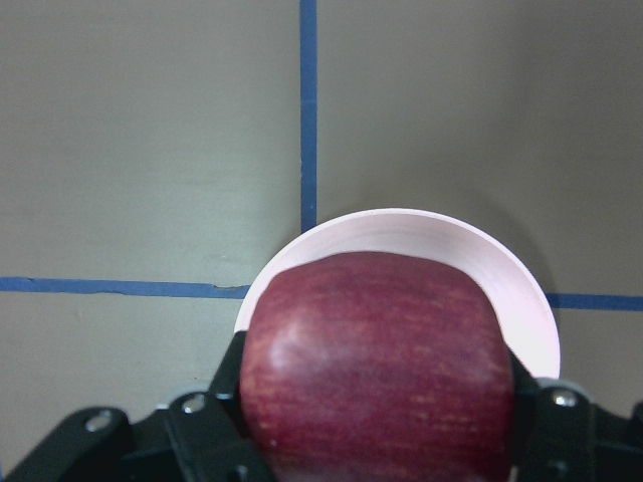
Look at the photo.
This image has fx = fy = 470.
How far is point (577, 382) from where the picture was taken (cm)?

30.7 centimeters

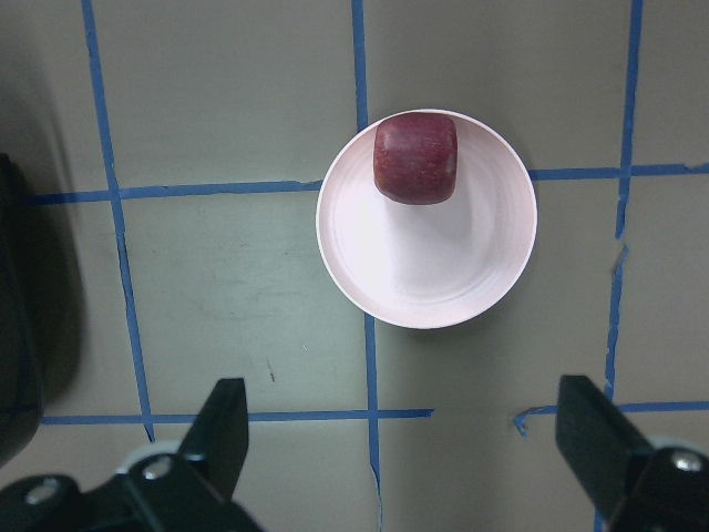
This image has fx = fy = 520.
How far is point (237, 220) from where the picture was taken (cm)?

49.5 centimeters

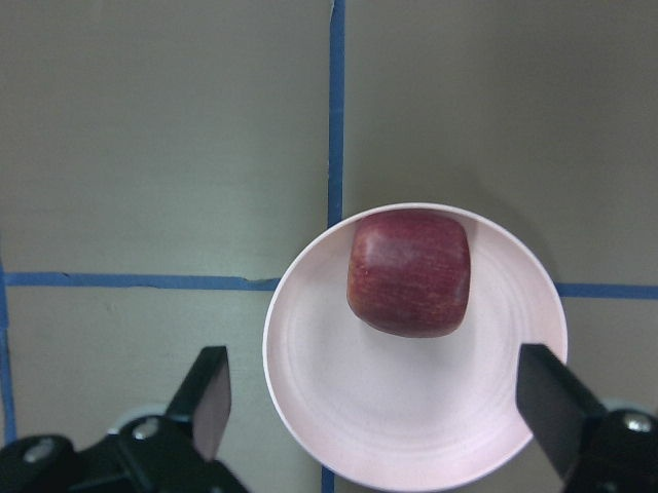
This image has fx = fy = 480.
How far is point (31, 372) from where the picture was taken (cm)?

35.2 centimeters

